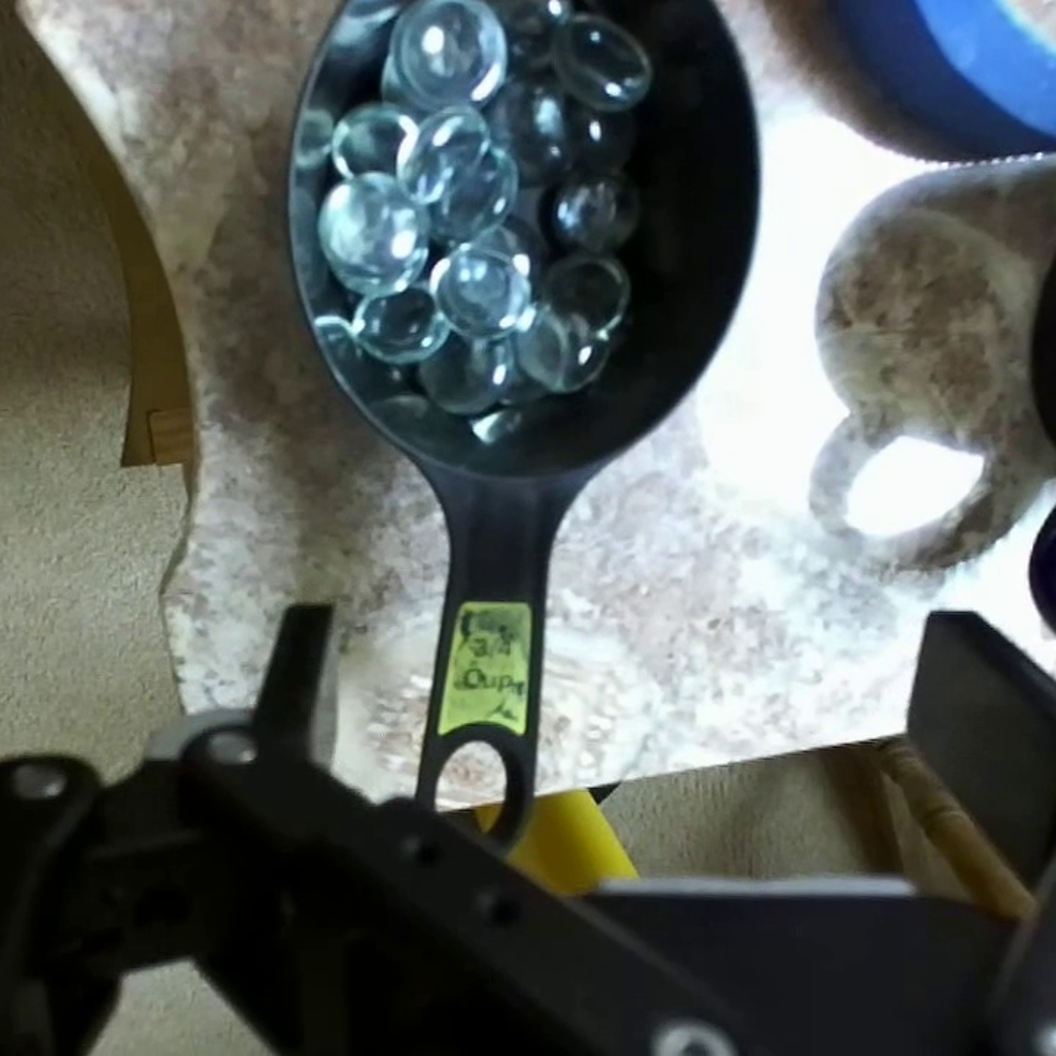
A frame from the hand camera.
[request] In this picture, how far from the camera is the yellow label at pixel 486,684 in centimetres?
[reply] 20.1 centimetres.
[request] Tell me if the yellow label at pixel 486,684 is wider than 4 centimetres. Return a boolean.
[reply] False
[request] how long is the thing, the yellow label at pixel 486,684
I need it in centimetres.
[reply] 2.3 centimetres.
[request] What's the as-the-crow-flies distance from the yellow label at pixel 486,684 to the black measuring cup at pixel 505,481 in centimetres?
[reply] 3.9 centimetres.
